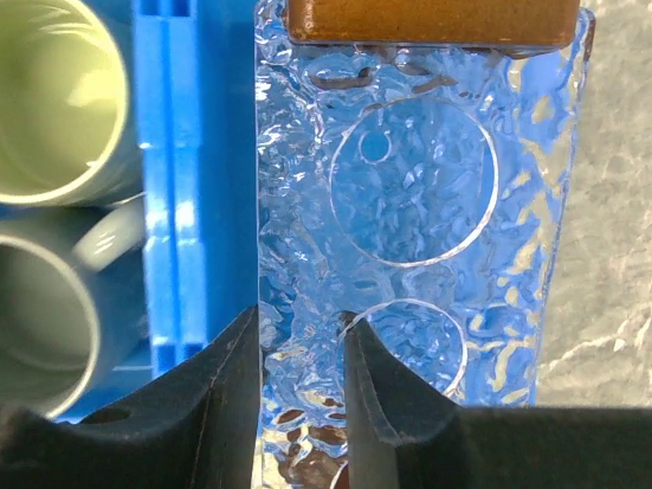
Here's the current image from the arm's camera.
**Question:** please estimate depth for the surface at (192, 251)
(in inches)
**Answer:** 7.8 in.

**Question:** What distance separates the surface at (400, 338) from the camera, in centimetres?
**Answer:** 13.3 cm.

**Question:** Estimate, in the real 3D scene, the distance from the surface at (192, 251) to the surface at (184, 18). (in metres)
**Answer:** 0.086 m.

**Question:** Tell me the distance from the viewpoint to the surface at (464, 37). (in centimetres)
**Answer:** 10.3 cm.

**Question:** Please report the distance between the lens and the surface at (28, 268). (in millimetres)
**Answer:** 297 mm.

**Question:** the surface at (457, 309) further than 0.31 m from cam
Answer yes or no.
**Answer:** No.

